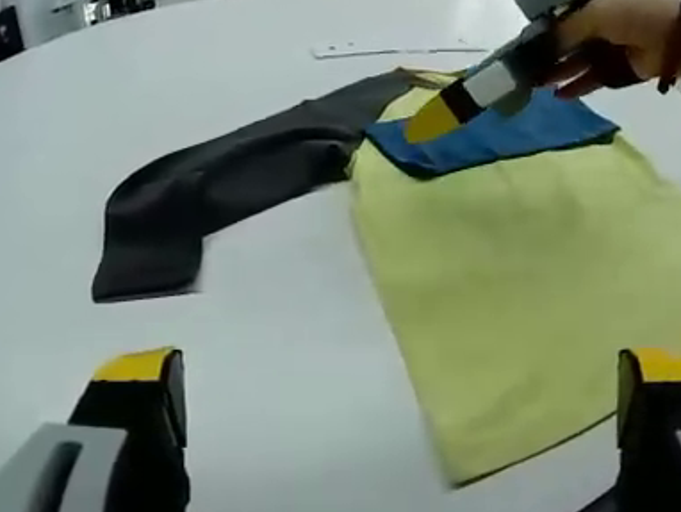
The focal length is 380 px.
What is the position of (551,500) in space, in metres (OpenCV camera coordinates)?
(0.102, 0.135, 0.145)

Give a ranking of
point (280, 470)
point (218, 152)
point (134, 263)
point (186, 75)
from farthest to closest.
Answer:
point (186, 75) > point (218, 152) > point (134, 263) > point (280, 470)

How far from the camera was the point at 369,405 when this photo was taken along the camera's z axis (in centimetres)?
19.7

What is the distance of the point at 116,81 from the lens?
0.50 metres

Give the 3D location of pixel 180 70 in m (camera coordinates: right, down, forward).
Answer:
(-0.258, -0.271, 0.495)

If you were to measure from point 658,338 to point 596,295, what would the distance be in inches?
2.45

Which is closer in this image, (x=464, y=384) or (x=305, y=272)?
(x=464, y=384)

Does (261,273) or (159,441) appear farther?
(261,273)

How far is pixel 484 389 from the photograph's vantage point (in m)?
0.19

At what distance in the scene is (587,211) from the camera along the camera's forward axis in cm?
28.0

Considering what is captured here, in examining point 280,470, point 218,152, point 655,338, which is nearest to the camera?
point 280,470

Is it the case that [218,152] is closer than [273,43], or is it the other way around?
[218,152]

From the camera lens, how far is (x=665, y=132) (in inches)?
14.76

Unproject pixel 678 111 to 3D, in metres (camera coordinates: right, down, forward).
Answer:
(0.588, -0.233, 0.424)

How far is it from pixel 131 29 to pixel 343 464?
0.97 metres

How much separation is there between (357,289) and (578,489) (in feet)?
0.61

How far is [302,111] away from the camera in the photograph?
1.197 feet

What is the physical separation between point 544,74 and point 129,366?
0.906 ft

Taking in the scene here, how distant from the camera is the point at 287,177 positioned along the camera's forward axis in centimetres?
31.5

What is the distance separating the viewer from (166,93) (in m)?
0.45

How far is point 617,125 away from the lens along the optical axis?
0.38m

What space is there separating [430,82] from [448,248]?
0.26 m

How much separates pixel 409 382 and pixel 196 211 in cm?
20.1
